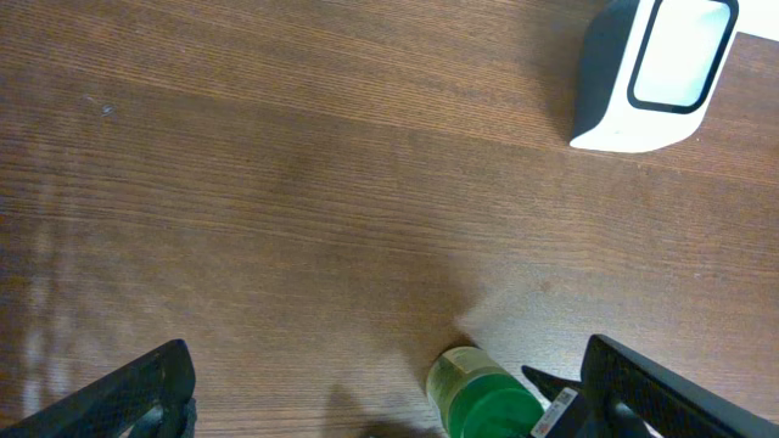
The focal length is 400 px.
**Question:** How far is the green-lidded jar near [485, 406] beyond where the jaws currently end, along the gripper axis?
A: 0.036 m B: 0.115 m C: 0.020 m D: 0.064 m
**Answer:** B

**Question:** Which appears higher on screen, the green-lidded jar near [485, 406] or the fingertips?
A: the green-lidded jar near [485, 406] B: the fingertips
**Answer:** B

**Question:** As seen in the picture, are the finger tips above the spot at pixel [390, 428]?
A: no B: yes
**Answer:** B

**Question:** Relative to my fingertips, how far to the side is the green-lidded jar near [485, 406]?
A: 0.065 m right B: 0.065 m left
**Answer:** A

